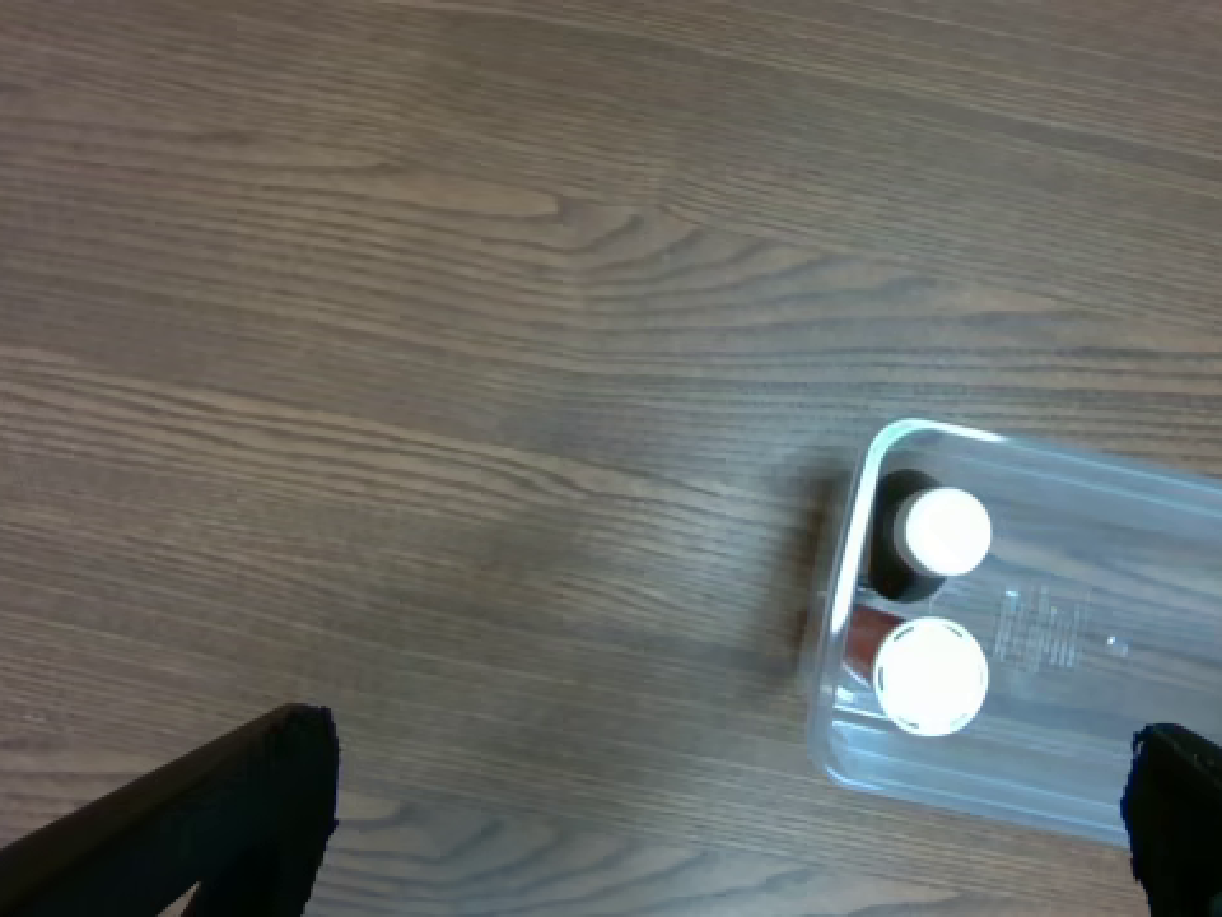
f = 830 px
**What would you say the width of the white cap near [933, 673] is (centimetres)? Just the number.**
3

